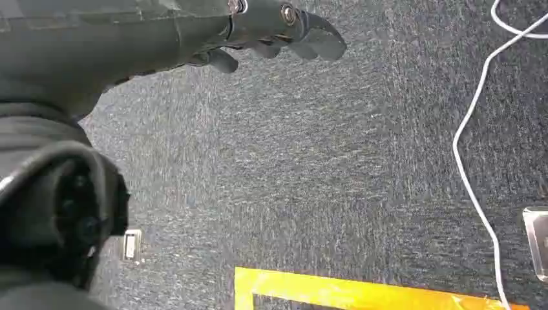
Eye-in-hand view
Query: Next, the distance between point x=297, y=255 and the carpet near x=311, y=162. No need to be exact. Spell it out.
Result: ten inches
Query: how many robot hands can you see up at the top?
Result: just one
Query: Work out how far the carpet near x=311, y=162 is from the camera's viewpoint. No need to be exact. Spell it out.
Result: thirty-one inches
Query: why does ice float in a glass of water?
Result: ice is less dense than liquid water, so it floats.
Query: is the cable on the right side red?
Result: no, it's white
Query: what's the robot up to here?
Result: it's holding its hand out over the floor, but it's not clear what task it's doing.
